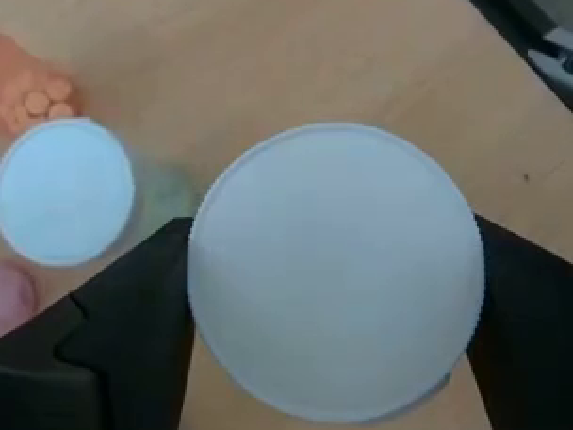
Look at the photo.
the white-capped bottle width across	43 millimetres
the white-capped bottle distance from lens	87 millimetres
